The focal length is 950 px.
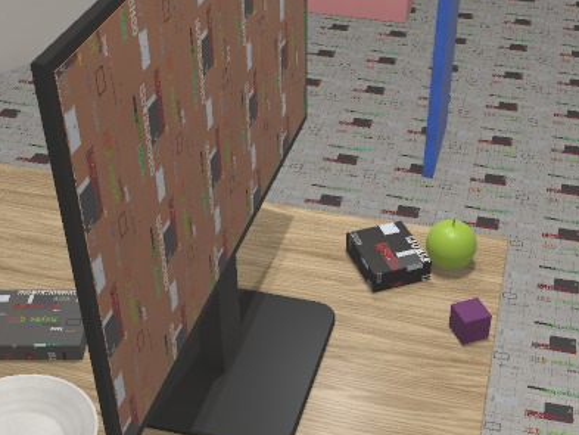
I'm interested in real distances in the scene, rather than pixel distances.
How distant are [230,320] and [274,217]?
0.897ft

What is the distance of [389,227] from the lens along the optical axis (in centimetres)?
115.4

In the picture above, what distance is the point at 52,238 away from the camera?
1.19 m

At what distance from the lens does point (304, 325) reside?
1.04m

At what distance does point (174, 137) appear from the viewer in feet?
2.35

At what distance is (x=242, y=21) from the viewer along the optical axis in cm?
83.4

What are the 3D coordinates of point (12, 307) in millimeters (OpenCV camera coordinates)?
(-304, 99, 1053)

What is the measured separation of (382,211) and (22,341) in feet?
5.52

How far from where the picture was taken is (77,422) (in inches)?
36.54

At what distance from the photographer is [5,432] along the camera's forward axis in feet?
3.05

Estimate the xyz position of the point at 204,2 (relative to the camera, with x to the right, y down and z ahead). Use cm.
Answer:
(-6.5, -16.3, 73.5)

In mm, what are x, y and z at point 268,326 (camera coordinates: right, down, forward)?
(-23, 120, 1040)

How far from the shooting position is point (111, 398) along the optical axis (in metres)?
0.67

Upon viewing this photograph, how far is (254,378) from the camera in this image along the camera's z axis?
97.6 cm
